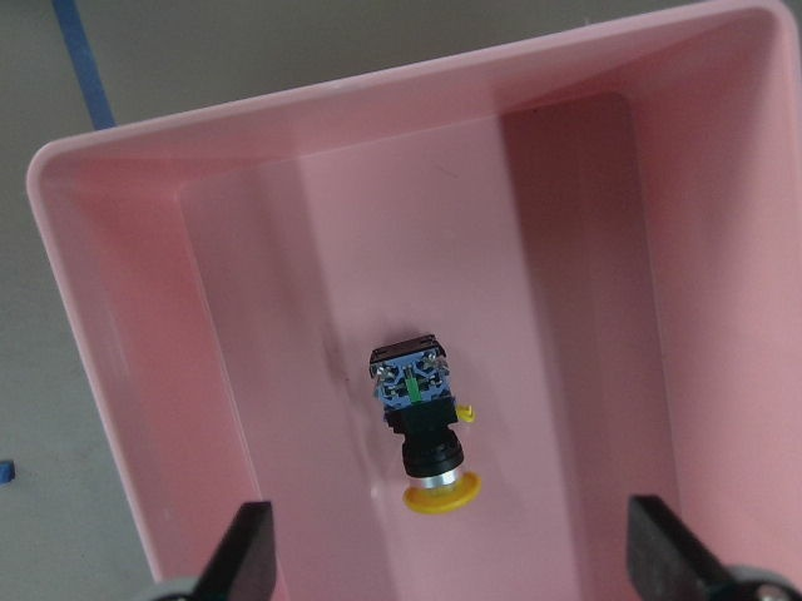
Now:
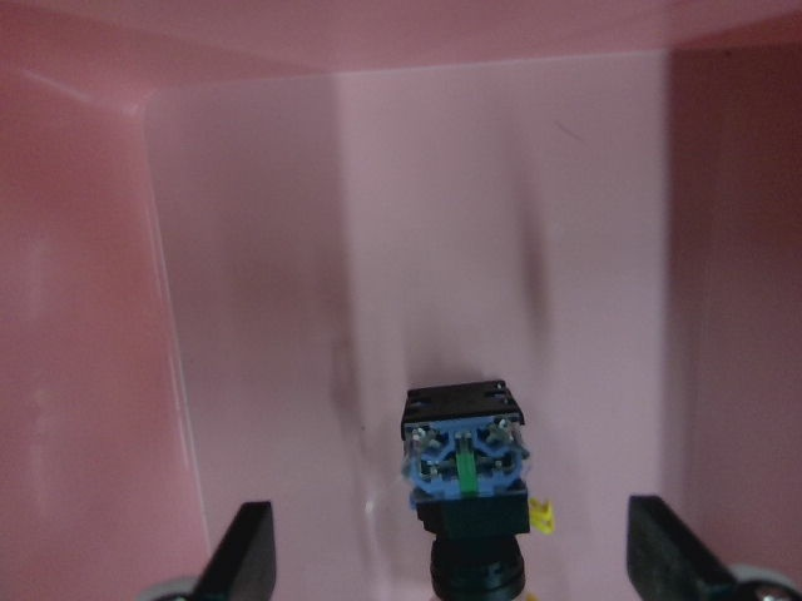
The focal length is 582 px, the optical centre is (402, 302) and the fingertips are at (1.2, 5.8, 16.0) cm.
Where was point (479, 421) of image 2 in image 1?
[415, 356]
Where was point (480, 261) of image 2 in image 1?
[406, 261]
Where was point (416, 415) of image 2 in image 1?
[376, 358]
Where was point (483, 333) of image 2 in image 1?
[415, 306]
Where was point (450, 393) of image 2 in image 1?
[399, 346]
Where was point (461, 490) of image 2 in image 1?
[411, 401]
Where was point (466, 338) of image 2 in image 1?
[405, 311]
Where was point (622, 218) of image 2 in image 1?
[489, 220]
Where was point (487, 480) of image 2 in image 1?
[426, 392]
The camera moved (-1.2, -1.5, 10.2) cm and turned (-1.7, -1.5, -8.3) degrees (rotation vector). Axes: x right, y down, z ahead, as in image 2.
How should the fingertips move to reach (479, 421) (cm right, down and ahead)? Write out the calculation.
In image 1: (415, 356)
Lens distortion: small
Corrected for the turn = (415, 356) rotated by (1.7, 1.5, 8.3) degrees = (423, 341)
Parallax in y = 341 - 421 = -80 px
Pixels from centre = 341 - 302 = 39 px
Depth = (focal length * move down - pixels from centre * move ahead) / parallax = (582 * (-1.5) - 39 * 10.2) / (-80) = (-873 - 397.8) / (-80) = -1270.8 / (-80) = 15.9 cm
Right of the camera = (x - centre x) * depth / focal length = (479 - 402) * 15.9 / 582 = 2.1 cm
Down from the camera = (y - centre y) * depth / focal length = (421 - 302) * 15.9 / 582 = 3.3 cm
Offset = (right, down, depth) - fingertips = (2.1, 3.3, 15.9) - (1.2, 5.8, 16.0) = (0.9, -2.5, -0.1) cm
Is that point where the fingertips would close? no
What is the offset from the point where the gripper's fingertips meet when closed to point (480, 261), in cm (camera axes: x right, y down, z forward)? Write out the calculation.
In image 1: (406, 261)
Lens distortion: small
Corrected for the turn = (406, 261) rotated by (1.7, 1.5, 8.3) degrees = (428, 246)
Parallax in x = 428 - 480 = -52 px
Pixels from centre = 428 - 402 = 26 px
Depth = (focal length * move right - pixels from centre * move ahead) / parallax = (582 * (-1.2) - 26 * 10.2) / (-52) = (-698.4 - 265.2) / (-52) = -963.6 / (-52) = 18.5 cm
Right of the camera = (x - centre x) * depth / focal length = (480 - 402) * 18.5 / 582 = 2.5 cm
Down from the camera = (y - centre y) * depth / focal length = (261 - 302) * 18.5 / 582 = -1.3 cm
Offset = (right, down, depth) - fingertips = (2.5, -1.3, 18.5) - (1.2, 5.8, 16.0) = (1.3, -7.1, 2.5) cm
Is that point where the fingertips would close? no
